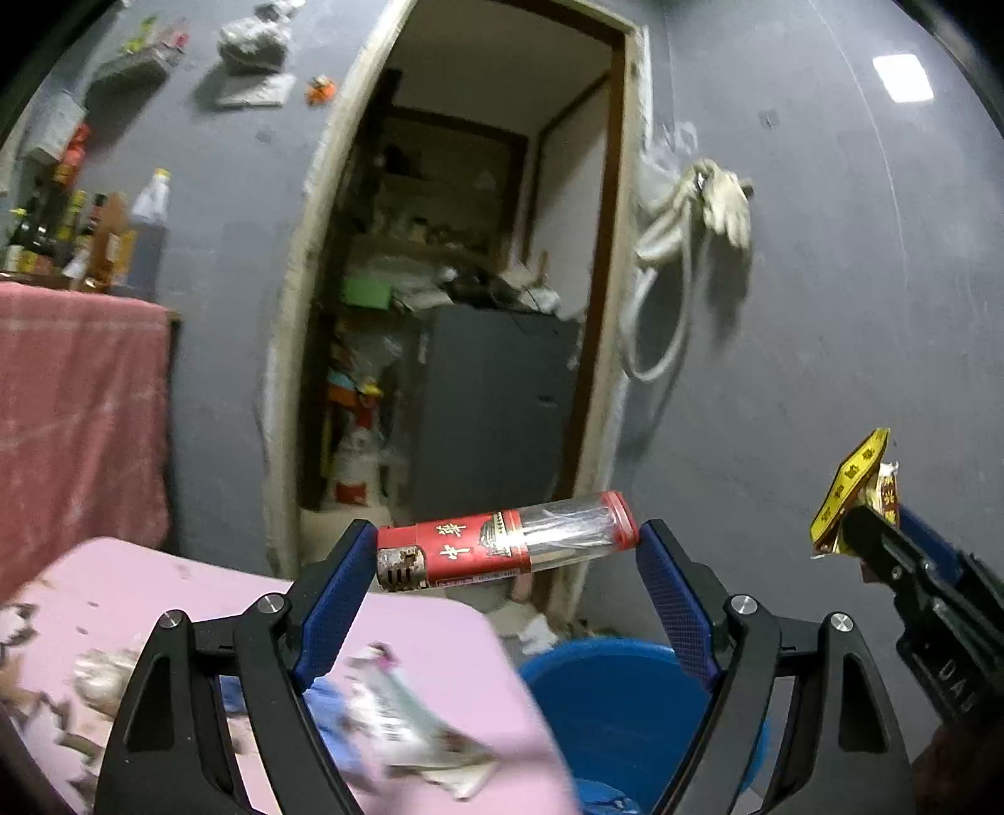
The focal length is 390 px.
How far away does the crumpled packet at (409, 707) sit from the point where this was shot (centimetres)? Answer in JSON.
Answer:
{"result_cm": 17.6}
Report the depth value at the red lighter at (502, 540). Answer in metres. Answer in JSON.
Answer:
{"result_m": 0.112}
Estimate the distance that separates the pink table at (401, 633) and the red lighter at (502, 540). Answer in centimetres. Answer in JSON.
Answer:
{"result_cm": 23.1}
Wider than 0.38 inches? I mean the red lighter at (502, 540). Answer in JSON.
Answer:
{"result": true}
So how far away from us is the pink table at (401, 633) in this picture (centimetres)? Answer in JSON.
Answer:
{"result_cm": 27.6}
